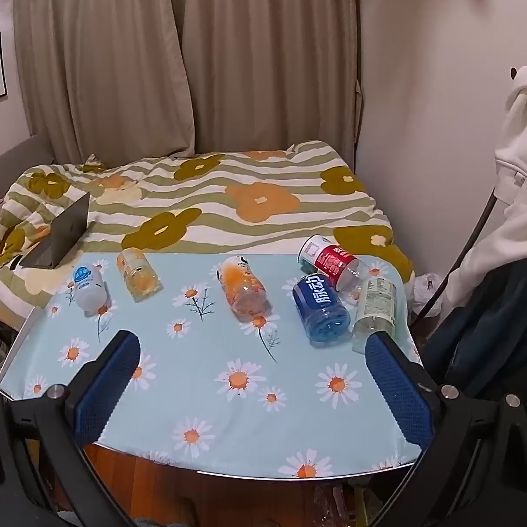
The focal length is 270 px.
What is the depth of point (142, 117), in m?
1.36
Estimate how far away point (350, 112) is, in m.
1.29
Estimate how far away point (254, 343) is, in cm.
38.4
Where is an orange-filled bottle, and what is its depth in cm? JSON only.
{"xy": [246, 296], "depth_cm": 39.1}
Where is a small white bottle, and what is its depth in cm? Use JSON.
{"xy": [89, 290], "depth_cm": 40.7}
